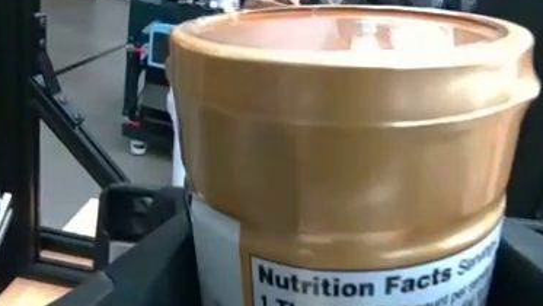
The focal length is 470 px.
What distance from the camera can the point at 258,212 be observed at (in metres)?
0.070

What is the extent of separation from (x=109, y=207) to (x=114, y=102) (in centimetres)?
304.3

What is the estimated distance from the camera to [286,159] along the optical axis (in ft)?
0.212

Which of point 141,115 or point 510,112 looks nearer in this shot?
point 510,112

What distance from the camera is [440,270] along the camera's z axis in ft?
0.234

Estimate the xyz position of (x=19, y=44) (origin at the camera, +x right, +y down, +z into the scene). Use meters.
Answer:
(-0.227, -0.098, 0.434)

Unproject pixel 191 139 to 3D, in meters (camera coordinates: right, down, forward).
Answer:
(-0.012, -0.002, 0.074)

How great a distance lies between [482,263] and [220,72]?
5.2 cm

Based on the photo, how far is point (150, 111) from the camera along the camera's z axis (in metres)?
2.600

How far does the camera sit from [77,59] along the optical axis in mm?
3590

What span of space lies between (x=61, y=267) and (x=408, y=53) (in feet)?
1.873

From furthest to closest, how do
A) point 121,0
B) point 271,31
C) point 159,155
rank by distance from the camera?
point 121,0 → point 159,155 → point 271,31

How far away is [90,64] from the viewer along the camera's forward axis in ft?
12.153

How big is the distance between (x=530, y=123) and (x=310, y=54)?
126.9 centimetres

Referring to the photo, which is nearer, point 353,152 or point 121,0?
point 353,152

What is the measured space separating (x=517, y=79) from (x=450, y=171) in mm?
17

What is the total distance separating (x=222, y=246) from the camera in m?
0.076

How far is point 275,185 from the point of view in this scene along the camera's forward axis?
2.63 inches

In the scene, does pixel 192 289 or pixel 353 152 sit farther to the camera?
pixel 192 289

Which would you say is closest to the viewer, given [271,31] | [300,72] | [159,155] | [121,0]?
[300,72]

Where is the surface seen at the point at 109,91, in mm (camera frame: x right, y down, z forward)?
(-1093, -420, 3247)

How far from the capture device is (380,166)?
63mm
